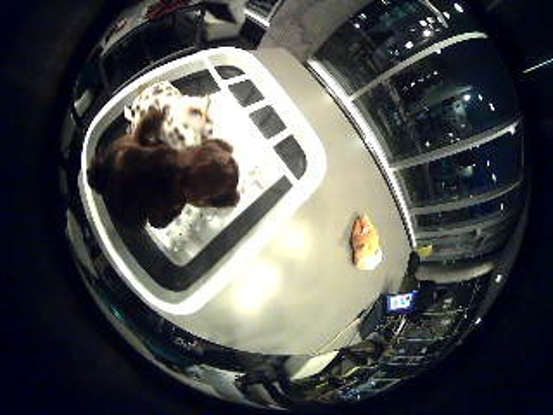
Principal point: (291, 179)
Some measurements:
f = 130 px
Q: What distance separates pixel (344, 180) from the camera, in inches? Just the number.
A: 18.1
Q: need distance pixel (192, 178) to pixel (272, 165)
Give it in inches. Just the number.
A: 6.7
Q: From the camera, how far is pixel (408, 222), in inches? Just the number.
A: 79.8
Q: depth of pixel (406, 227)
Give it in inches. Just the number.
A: 82.1
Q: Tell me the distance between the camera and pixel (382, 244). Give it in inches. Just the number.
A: 21.7
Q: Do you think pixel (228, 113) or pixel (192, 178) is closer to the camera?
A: pixel (192, 178)
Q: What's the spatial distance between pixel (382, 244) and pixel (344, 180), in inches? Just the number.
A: 18.3
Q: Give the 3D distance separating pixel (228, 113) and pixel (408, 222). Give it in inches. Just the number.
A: 129.9
